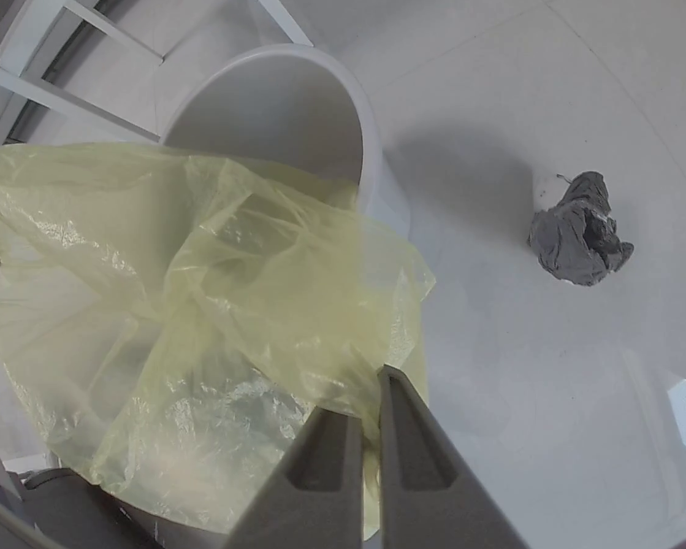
[request] From the camera, how far is the surface at (444, 373)? In centimetres, please. Round it.
[reply] 40 centimetres.
[request] how far away is the surface at (512, 360) from the camera in this shot
In centimetres, please. Round it.
[reply] 37 centimetres.
[request] Please compare the surface at (377, 26) and the surface at (523, 272) and say which is nearer to the camera.
[reply] The surface at (523, 272).
[request] Length of the straight line joining the surface at (575, 379) and the surface at (512, 360)? In centimetres, please. Round it.
[reply] 9 centimetres.
[request] What distance is the surface at (575, 379) from the camera at? In centimetres, please. Round it.
[reply] 33 centimetres.
[request] Find the distance between the surface at (512, 48) and the camera. In centimetres, please. Round it.
[reply] 35 centimetres.
[request] From the camera, how far is the surface at (556, 473)? In centimetres, please. Round it.
[reply] 34 centimetres.
